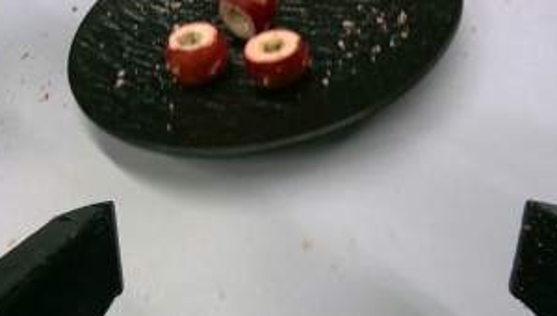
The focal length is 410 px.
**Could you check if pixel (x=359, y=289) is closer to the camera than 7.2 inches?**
yep

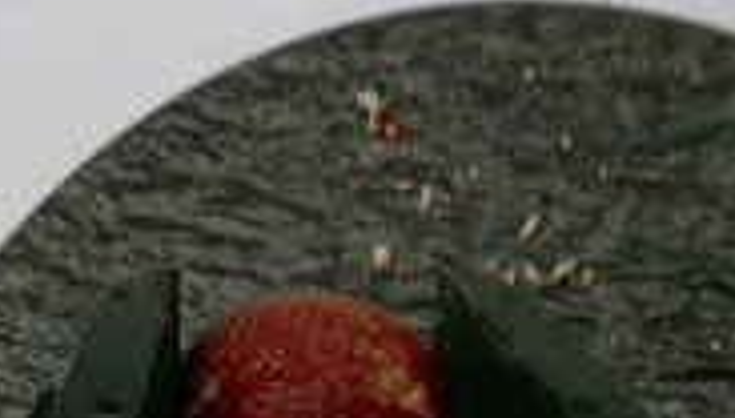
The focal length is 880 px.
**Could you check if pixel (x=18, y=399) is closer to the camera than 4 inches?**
nope

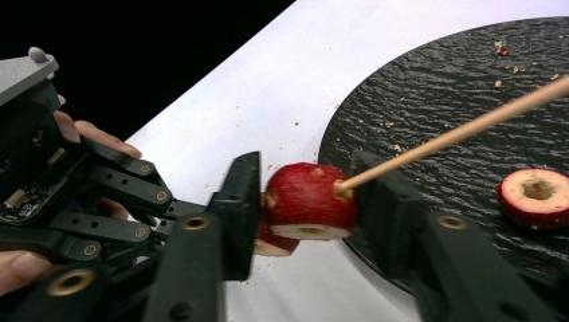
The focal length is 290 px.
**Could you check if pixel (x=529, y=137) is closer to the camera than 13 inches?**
yep

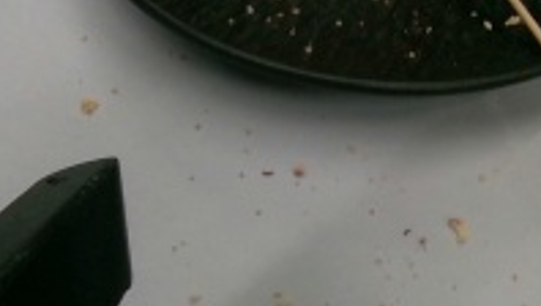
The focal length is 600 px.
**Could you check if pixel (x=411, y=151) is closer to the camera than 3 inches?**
nope

